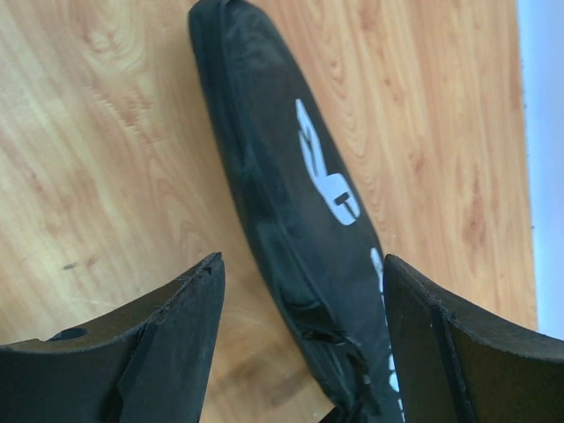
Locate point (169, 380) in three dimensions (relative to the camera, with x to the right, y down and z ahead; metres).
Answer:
(-0.026, 0.039, 0.090)

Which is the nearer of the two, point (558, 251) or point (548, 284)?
point (558, 251)

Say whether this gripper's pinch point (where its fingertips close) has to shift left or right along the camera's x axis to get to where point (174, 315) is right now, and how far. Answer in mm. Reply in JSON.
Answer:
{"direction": "left", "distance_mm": 34}

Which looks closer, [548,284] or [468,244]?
[468,244]

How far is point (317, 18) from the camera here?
1.217 feet

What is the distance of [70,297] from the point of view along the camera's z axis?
31.2cm

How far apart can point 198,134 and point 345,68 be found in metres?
0.172

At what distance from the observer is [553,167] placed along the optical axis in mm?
595

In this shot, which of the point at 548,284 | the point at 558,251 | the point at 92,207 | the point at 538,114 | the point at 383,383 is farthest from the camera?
the point at 548,284

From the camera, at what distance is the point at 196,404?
11.3 cm

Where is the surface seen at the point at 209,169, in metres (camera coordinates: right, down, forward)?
(-0.064, -0.037, 0.347)

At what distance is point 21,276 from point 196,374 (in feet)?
0.809

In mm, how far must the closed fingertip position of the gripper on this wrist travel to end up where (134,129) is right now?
222

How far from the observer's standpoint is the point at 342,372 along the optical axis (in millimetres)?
376

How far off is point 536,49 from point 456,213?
0.277 metres

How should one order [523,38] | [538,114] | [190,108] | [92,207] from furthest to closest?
[538,114] > [523,38] > [190,108] > [92,207]

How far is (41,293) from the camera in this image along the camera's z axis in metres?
0.301

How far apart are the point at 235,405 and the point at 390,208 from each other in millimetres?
287

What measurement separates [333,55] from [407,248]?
0.854 feet

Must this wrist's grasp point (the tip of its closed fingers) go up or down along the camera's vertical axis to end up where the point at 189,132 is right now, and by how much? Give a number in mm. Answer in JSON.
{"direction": "up", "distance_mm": 86}

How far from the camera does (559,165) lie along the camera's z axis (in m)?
0.586

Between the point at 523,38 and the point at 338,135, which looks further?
the point at 523,38

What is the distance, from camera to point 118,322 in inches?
3.27

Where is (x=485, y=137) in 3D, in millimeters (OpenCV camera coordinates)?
(294, -108, 532)

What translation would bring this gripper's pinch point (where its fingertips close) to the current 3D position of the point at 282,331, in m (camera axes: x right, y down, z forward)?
(-0.008, 0.114, 0.270)

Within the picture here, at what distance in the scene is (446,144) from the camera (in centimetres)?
49.5

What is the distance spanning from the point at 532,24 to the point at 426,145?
26.7cm
